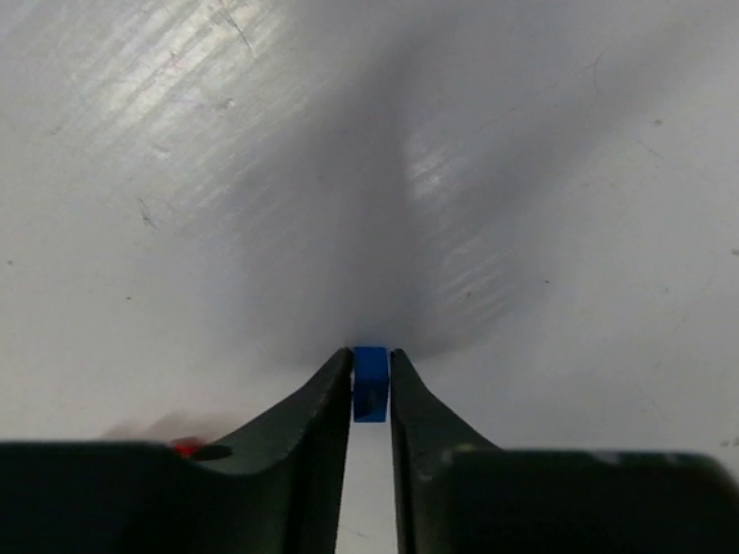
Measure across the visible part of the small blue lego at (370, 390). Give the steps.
Actual span ≈ 2.1 cm
Opposite edges: (370, 347), (370, 422)
Span in pixels = 422 - 347 = 75 px
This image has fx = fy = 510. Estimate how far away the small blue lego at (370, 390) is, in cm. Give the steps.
Depth = focal length · actual span / span in pixels = 510 · 2.1 / 75 = 14.3 cm
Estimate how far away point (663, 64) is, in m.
0.117
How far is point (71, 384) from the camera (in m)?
0.146
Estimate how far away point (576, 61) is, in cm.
11.5
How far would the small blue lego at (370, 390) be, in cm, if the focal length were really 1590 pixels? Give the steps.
Depth = focal length · actual span / span in pixels = 1590 · 2.1 / 75 = 44.5 cm
